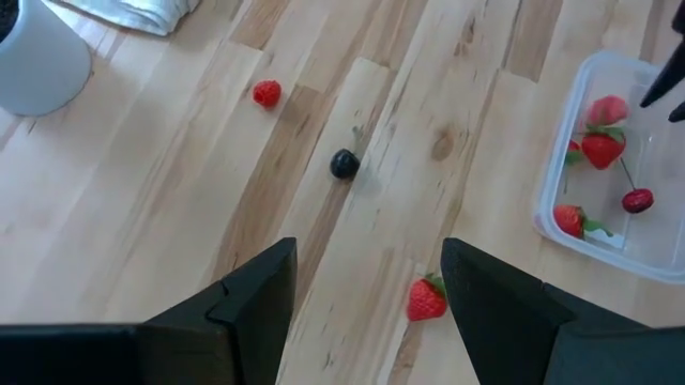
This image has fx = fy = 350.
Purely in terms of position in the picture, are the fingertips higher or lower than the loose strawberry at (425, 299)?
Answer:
higher
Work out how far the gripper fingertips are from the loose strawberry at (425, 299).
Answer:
approximately 18.0cm
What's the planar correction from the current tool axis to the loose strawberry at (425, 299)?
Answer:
right 5.2cm, down 11.3cm
